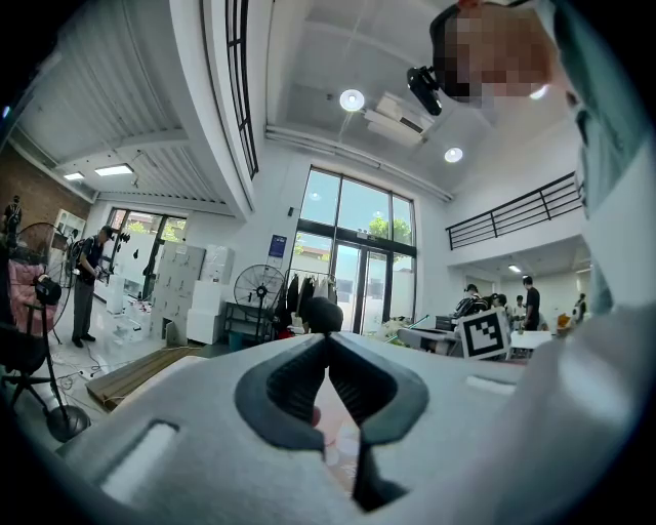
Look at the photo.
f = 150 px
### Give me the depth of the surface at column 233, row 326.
Depth: 2.47 m.

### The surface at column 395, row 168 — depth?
Its depth is about 3.66 m.

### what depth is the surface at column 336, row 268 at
Roughly 3.57 m from the viewpoint.

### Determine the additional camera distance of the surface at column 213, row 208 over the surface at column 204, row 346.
0.84 m behind.

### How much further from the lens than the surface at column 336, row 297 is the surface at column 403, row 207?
by 1.47 m

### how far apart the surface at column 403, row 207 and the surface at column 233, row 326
approx 5.44 m

